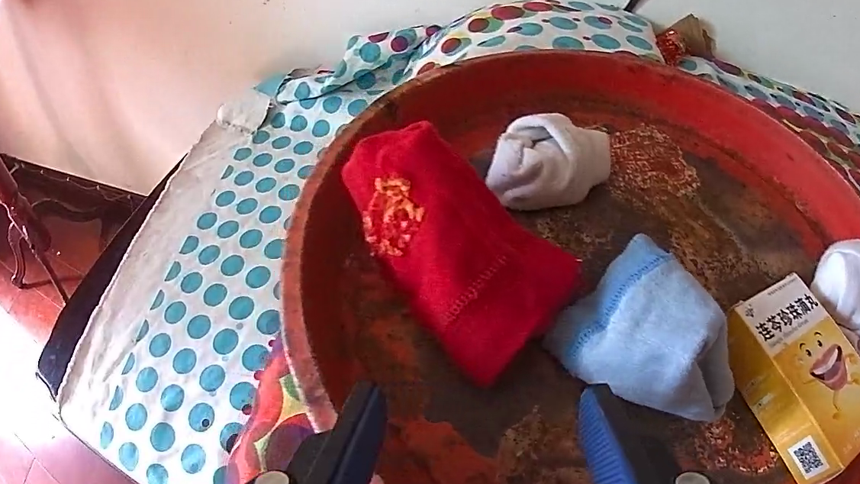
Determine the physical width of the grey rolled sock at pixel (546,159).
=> 1.9 inches
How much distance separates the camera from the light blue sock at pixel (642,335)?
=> 6.0 inches
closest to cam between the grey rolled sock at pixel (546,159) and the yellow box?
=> the yellow box
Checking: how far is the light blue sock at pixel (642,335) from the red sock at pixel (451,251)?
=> 2.9 inches
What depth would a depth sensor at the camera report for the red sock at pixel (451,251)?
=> 6.4 inches
